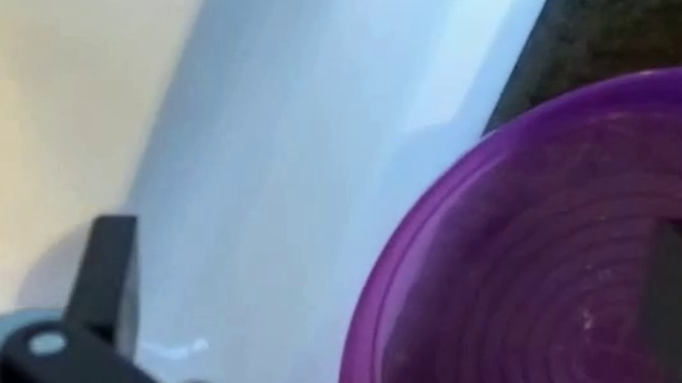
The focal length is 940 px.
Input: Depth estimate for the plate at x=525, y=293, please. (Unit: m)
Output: 0.321 m
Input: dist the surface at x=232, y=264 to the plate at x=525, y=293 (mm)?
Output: 209 mm
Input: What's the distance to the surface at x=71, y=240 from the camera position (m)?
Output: 0.493 m
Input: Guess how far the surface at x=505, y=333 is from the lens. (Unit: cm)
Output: 32.2 cm
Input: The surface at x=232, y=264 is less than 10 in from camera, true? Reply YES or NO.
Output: NO
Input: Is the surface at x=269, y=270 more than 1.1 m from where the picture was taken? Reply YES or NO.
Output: NO
